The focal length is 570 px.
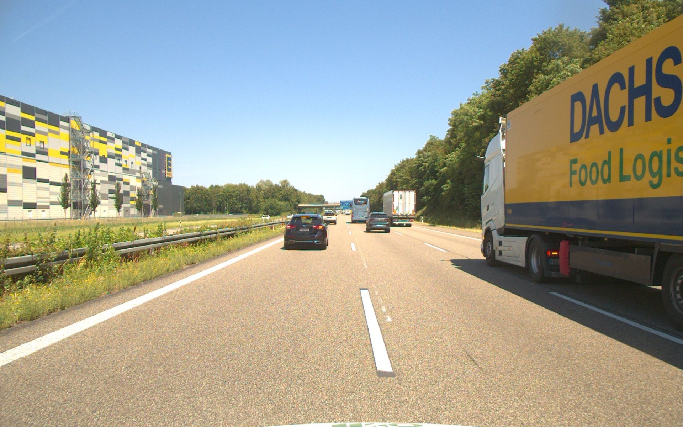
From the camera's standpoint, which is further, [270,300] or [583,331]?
[270,300]

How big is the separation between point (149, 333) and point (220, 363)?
1853mm

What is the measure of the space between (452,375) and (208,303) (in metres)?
5.44

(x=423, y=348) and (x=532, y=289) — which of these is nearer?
(x=423, y=348)

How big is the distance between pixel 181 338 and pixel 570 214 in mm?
7701

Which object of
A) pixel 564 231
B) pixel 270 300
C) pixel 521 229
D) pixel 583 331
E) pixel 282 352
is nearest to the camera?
pixel 282 352

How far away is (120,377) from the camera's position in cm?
530

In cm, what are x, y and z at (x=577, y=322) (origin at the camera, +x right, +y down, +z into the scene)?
(321, 149, 800)

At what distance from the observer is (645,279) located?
8532mm

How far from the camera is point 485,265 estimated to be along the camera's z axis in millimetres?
16981

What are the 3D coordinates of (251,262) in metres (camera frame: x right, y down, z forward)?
(-2.88, 1.51, 17.38)

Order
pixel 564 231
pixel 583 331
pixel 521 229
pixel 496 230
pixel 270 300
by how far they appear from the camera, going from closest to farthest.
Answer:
pixel 583 331 < pixel 270 300 < pixel 564 231 < pixel 521 229 < pixel 496 230

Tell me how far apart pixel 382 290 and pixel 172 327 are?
490 centimetres

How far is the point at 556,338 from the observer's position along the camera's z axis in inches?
274

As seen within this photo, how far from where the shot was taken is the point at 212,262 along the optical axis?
1734 cm

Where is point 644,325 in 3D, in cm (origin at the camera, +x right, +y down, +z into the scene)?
(406, 150, 783)

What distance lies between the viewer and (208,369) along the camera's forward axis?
18.5ft

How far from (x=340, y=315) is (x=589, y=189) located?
200 inches

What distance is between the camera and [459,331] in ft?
24.5

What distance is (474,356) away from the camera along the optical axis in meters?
6.18

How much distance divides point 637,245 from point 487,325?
3662 mm

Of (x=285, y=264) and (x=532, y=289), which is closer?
(x=532, y=289)

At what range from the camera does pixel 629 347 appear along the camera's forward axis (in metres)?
6.56
